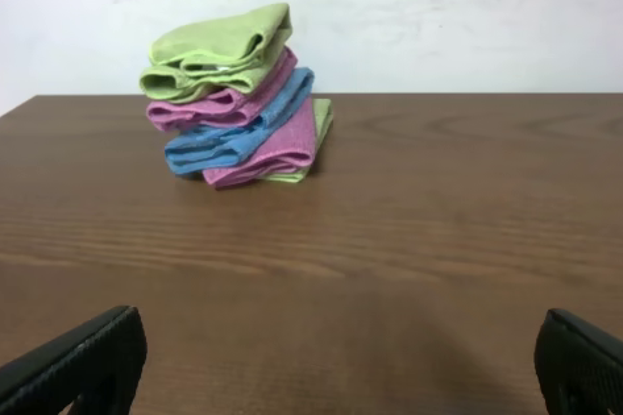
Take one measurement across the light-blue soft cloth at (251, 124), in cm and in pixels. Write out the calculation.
True size: about 16.9 cm
Opposite edges: (172, 169), (310, 92)
Apparent size = sqrt((310 - 172)^2 + (169 - 92)^2) = 158 px
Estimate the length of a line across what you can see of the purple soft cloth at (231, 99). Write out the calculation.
True size: about 14.1 cm
Opposite edges: (160, 129), (289, 76)
Apparent size = sqrt((289 - 160)^2 + (129 - 76)^2) = 139 px
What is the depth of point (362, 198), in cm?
41.0
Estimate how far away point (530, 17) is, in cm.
56.9
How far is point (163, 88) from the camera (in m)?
0.40
